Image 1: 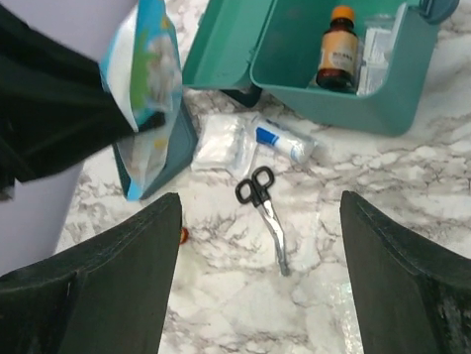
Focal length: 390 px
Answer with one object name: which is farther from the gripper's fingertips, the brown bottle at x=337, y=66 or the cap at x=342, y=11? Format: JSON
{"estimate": "cap"}

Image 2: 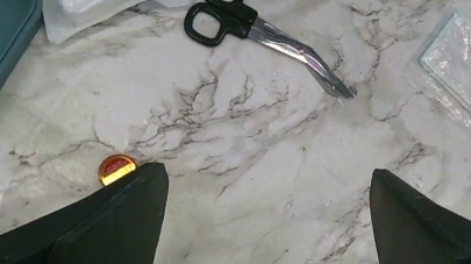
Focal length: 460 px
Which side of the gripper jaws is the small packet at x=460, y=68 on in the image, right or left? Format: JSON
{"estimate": "right"}

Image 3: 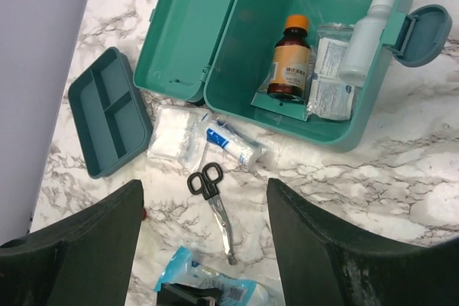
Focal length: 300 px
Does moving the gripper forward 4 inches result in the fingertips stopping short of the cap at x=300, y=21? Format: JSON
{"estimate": true}

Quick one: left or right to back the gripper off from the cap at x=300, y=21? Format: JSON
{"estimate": "left"}

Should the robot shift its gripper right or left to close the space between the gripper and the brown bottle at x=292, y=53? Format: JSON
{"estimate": "right"}

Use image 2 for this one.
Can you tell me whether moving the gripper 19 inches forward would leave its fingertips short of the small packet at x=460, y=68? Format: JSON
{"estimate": false}

